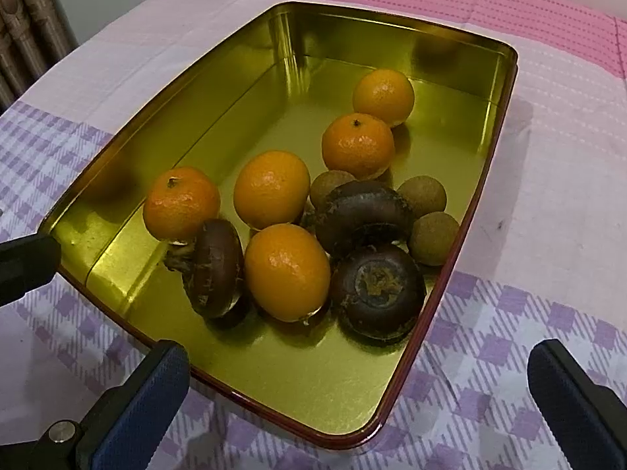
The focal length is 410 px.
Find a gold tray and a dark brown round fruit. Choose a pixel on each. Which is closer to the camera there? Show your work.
Gold tray: at (271, 86), depth ≈ 27.5 cm
Dark brown round fruit: at (378, 285), depth ≈ 16.0 cm
Depths: 16.0 < 27.5
Closer to the camera: dark brown round fruit
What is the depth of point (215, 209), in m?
0.191
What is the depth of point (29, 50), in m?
0.730
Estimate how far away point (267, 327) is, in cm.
17.4
